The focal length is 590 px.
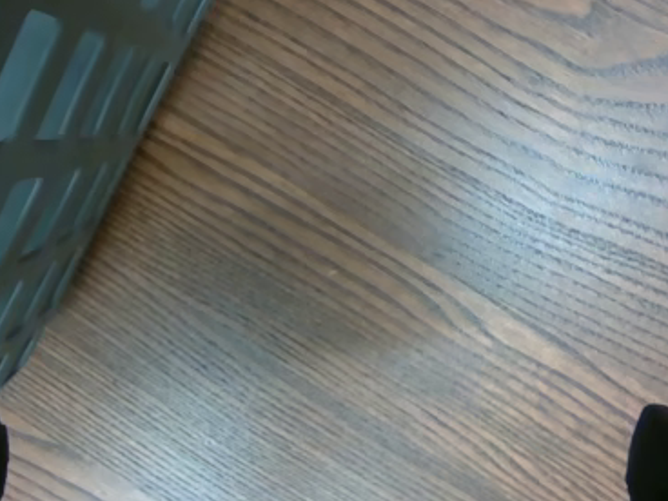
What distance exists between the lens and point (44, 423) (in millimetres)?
275

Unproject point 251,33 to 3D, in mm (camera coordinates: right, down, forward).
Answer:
(-34, -89, 239)

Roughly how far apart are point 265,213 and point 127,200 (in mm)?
61

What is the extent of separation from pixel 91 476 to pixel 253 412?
8.7 cm

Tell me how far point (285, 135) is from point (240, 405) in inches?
4.80

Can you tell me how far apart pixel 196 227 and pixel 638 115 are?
18.6 cm

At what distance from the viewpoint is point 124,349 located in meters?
0.265

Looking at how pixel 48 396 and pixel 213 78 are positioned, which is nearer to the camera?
pixel 213 78

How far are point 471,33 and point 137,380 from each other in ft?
0.682

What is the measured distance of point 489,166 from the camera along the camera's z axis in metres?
0.242

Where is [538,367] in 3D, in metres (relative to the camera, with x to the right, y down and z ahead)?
(0.086, 0.049, 0.255)

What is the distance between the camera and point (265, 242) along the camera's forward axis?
25.3cm

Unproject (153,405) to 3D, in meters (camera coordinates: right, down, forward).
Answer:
(-0.083, 0.071, 0.269)

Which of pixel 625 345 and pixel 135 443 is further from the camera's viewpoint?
pixel 135 443

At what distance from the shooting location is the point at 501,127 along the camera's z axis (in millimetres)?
239

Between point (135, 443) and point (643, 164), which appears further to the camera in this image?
point (135, 443)

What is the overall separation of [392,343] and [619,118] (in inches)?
5.09

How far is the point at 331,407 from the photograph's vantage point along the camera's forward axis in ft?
0.865

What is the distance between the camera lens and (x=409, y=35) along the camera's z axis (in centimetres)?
23.5

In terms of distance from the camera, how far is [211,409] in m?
0.267

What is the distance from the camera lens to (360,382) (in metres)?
0.261
